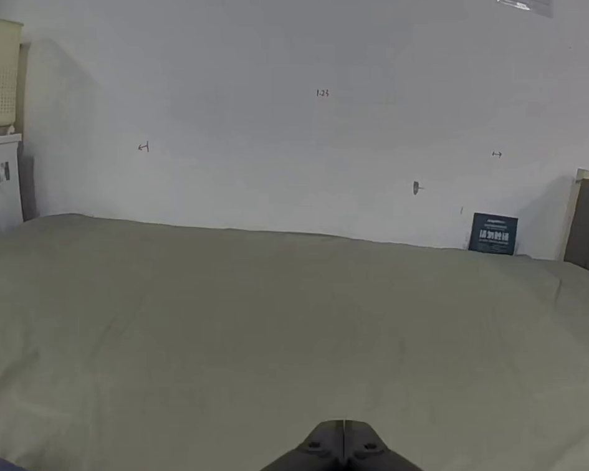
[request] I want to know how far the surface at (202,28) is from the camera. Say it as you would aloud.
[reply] one thousand one hundred two millimetres
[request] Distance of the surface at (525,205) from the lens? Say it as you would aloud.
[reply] one thousand seventy-one millimetres
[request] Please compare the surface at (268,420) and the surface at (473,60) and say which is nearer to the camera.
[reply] the surface at (268,420)
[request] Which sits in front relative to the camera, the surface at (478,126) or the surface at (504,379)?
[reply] the surface at (504,379)
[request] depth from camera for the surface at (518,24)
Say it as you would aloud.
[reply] nine hundred twenty-three millimetres
